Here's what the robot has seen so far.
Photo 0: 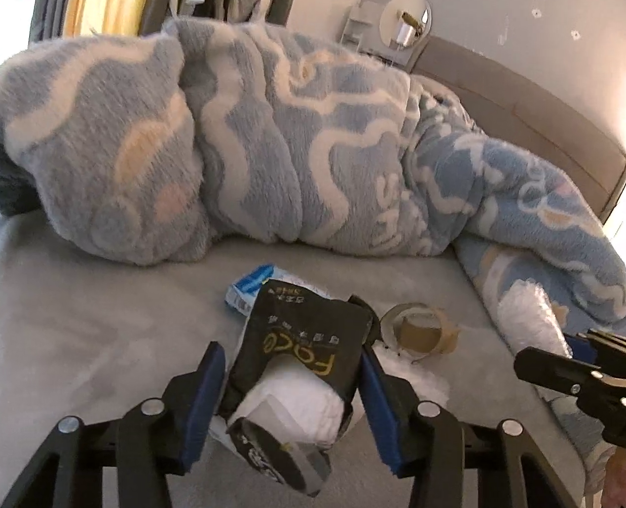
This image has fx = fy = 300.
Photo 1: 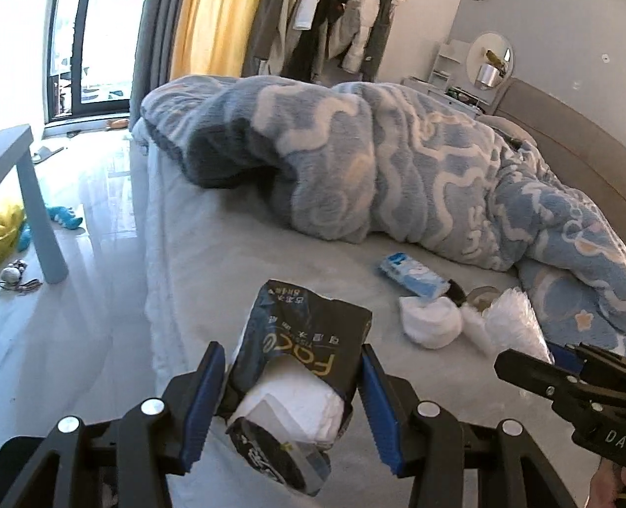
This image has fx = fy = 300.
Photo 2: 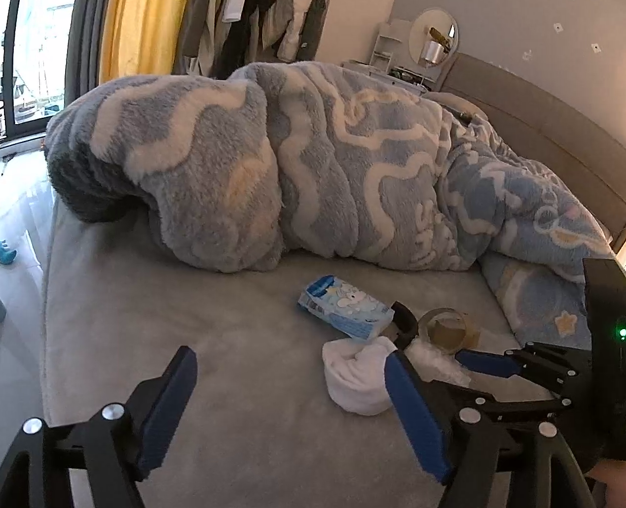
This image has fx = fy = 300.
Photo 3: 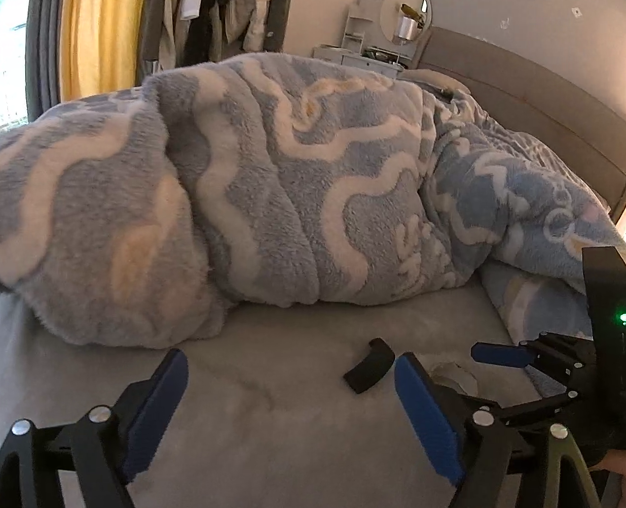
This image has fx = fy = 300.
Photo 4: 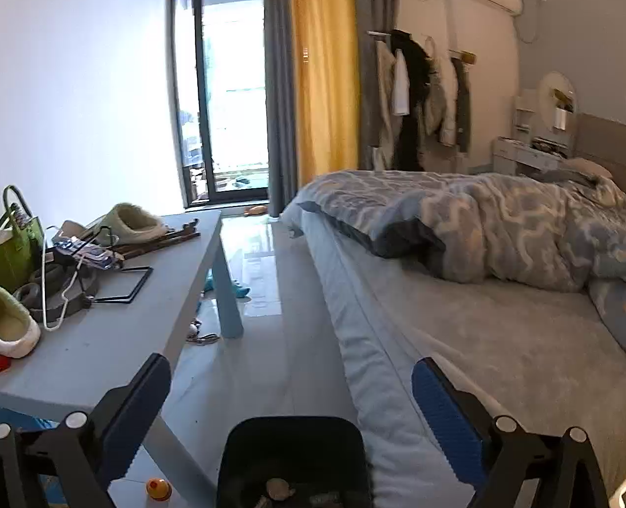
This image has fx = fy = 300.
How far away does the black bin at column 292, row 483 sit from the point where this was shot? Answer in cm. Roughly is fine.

About 54 cm.

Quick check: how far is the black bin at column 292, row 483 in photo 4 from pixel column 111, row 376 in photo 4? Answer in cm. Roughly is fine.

Looks like 48 cm.

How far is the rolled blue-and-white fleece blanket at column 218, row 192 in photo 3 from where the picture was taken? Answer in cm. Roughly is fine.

Roughly 18 cm.

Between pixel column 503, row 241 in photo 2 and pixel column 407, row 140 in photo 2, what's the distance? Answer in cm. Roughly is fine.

It comes to 19 cm.

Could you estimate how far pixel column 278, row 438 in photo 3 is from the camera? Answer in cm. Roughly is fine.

Estimated at 16 cm.

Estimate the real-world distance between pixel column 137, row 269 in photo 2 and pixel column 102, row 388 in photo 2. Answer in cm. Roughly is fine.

I'd say 11 cm.

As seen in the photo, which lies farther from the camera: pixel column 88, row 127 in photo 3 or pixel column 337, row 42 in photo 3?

Looks like pixel column 337, row 42 in photo 3.

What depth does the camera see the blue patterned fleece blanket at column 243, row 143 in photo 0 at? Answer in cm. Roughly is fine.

19 cm or so.

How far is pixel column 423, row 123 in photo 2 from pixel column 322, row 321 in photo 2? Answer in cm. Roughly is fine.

Estimated: 30 cm.

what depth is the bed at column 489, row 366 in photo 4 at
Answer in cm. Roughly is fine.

Its depth is about 32 cm.

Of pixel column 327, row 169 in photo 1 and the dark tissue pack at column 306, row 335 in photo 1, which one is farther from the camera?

Pixel column 327, row 169 in photo 1 is farther.

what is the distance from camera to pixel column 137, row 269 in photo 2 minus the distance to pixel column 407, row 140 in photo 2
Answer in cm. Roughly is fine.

I'd say -11 cm.

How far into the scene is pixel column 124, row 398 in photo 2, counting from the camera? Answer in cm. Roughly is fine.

About 14 cm from the camera.

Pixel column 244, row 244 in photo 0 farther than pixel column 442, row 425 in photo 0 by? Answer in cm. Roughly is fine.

By about 19 cm.

